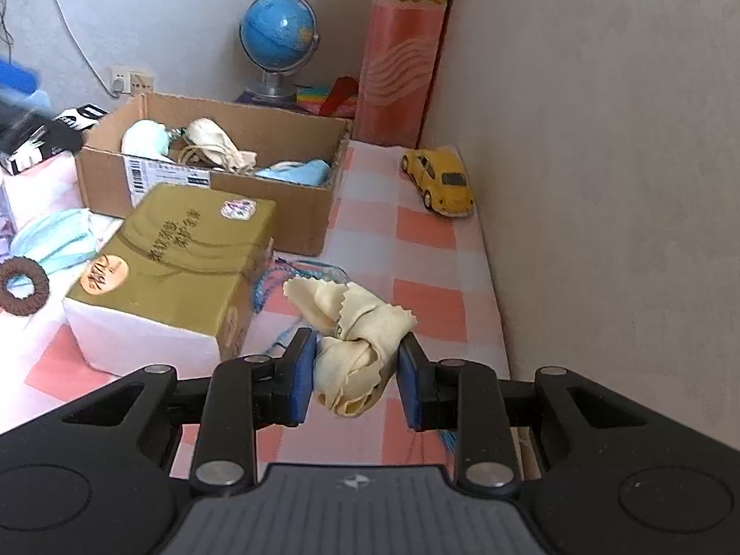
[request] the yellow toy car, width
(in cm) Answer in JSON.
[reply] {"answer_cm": 5.2}
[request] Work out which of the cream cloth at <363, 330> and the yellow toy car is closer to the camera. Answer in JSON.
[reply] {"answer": "cream cloth"}
